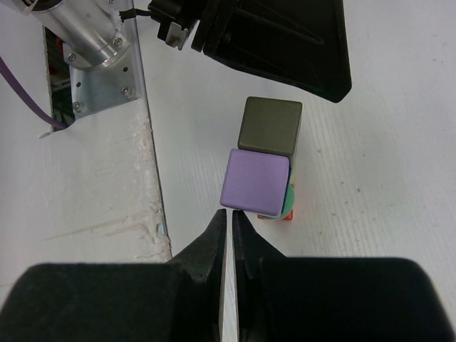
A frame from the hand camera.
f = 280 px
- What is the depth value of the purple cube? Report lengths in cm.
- Looks like 13.6 centimetres.
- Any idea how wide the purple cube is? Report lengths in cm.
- Approximately 3.0 centimetres.
